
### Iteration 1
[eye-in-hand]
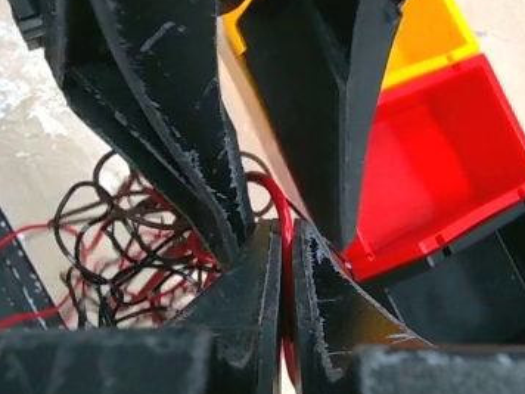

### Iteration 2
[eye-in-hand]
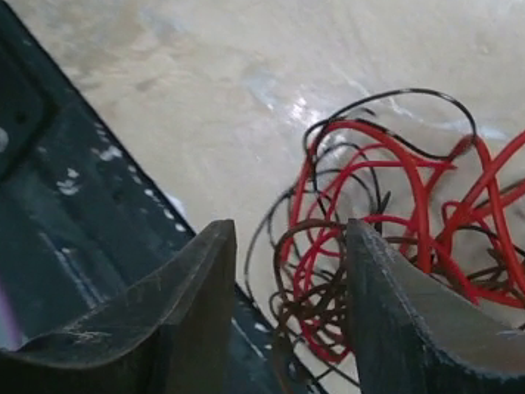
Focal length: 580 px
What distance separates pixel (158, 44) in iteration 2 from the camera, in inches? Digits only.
10.7
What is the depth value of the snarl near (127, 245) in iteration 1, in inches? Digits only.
16.3
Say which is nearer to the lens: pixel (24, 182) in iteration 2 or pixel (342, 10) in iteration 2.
pixel (342, 10) in iteration 2
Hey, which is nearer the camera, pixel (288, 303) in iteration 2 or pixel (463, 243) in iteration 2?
pixel (463, 243) in iteration 2
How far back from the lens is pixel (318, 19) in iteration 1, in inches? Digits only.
5.2
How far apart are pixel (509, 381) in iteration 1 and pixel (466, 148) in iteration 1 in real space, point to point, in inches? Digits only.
20.0
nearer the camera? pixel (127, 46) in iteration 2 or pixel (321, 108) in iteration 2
pixel (321, 108) in iteration 2
